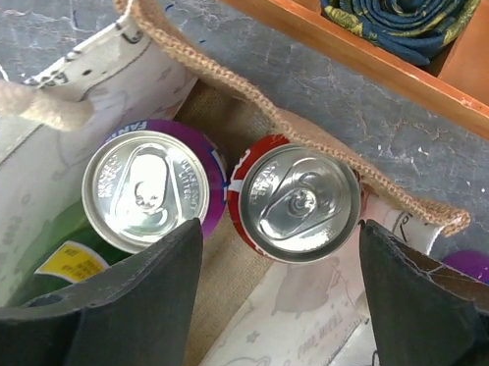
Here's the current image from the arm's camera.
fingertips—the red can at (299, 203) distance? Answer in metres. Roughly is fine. 0.02 meters
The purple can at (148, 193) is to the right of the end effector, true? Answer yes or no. no
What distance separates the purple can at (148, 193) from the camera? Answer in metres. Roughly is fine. 0.16 meters
